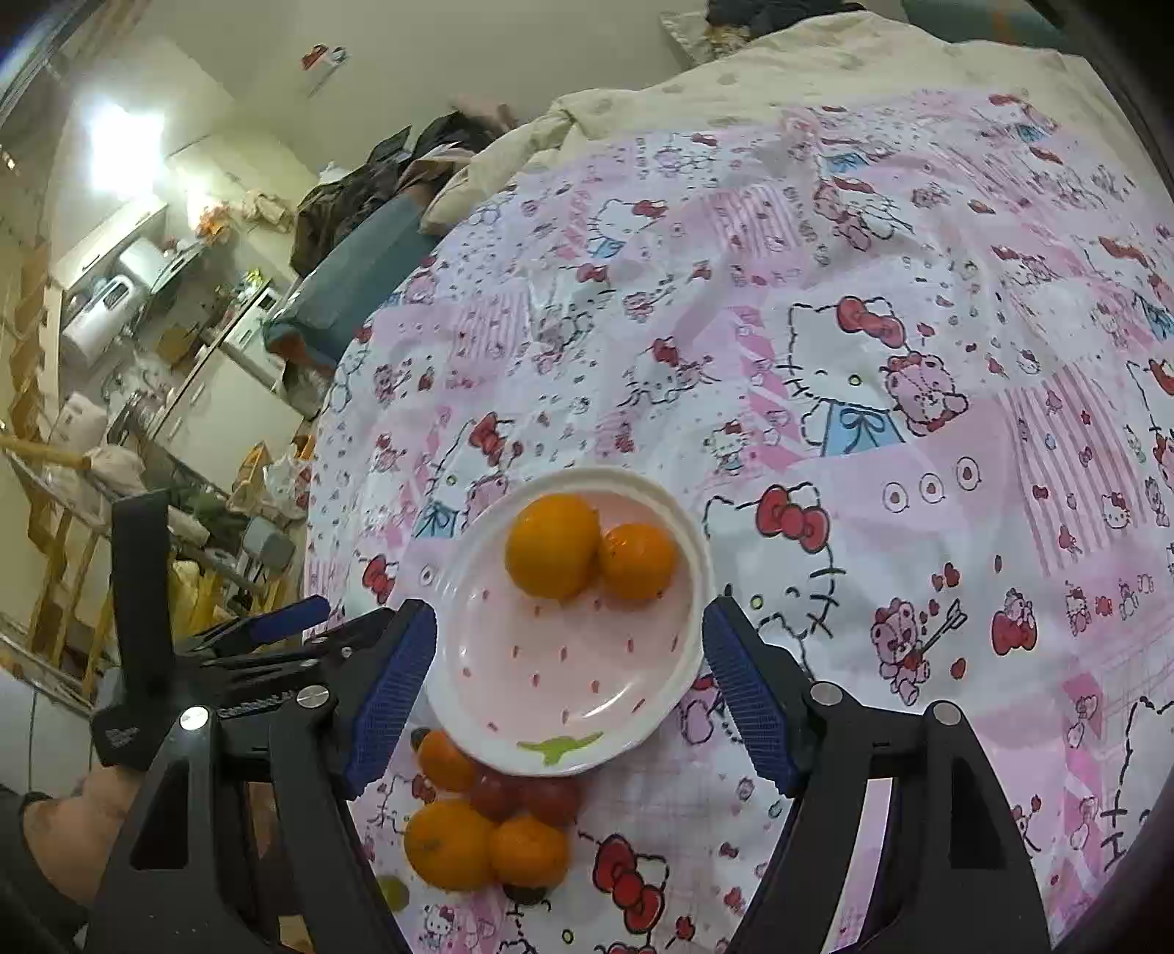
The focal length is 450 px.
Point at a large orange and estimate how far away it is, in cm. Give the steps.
Position in the image: (552, 544)
Endpoints: (546, 597), (558, 494)
Size in pixels = √((558 − 546)² + (597 − 494)²) = 104 px
Physical size ≈ 6.2 cm
Depth = focal length × physical size ÷ size in pixels = 450 × 6.2 ÷ 104 = 26.8 cm
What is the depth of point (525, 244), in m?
0.54
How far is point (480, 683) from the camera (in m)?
0.27
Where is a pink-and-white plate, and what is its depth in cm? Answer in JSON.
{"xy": [540, 687], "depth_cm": 25.9}
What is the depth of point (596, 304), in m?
0.41
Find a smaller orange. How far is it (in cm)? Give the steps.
Position in the image: (637, 555)
Endpoints: (638, 523), (638, 600)
Size in pixels = 600 − 523 = 77 px
Physical size ≈ 4.3 cm
Depth = focal length × physical size ÷ size in pixels = 450 × 4.3 ÷ 77 = 25.1 cm
